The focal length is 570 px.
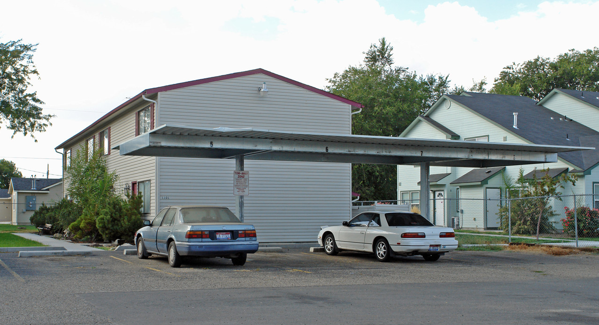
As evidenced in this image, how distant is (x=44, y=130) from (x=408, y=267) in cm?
2796

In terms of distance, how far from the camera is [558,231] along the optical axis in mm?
27371

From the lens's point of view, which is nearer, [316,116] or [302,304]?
[302,304]

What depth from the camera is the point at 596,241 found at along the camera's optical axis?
21760mm

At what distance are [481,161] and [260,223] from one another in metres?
8.46

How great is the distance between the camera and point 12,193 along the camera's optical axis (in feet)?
187

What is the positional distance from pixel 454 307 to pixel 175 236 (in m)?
7.02

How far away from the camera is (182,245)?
41.7 ft

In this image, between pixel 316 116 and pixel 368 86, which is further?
pixel 368 86

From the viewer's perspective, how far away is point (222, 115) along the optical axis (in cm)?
2181

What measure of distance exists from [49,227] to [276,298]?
2235 centimetres

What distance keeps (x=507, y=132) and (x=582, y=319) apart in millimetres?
24271

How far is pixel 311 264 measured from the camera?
1423 centimetres

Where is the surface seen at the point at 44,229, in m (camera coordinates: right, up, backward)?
(-12.79, -3.37, -28.47)

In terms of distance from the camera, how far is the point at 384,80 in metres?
54.3

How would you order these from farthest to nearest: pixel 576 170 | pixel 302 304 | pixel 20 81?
pixel 20 81 → pixel 576 170 → pixel 302 304

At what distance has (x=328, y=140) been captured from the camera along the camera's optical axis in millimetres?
16003

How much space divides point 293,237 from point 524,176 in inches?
539

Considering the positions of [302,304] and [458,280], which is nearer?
[302,304]

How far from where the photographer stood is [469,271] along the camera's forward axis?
13234 millimetres

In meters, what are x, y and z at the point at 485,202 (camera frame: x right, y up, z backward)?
(9.96, -2.12, -30.42)

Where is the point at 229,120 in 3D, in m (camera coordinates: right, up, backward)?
(-2.71, 1.63, -21.88)

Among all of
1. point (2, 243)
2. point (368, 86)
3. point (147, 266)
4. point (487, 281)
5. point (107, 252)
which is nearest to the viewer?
point (487, 281)
